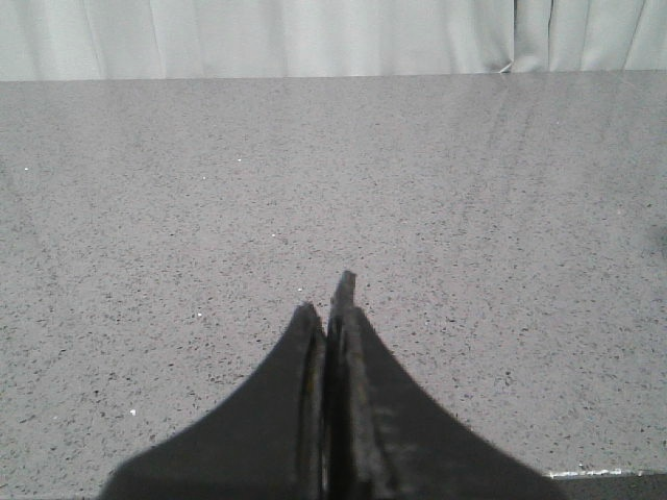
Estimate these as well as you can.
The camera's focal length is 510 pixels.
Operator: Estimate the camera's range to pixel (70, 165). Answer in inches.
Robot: 21.2in
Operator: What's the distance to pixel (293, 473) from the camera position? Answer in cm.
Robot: 5.5cm
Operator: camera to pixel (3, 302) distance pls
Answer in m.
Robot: 0.363m
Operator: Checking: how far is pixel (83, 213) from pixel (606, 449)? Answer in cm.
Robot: 43.3cm
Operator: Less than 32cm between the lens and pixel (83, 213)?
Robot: No
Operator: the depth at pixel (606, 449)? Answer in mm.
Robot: 267mm
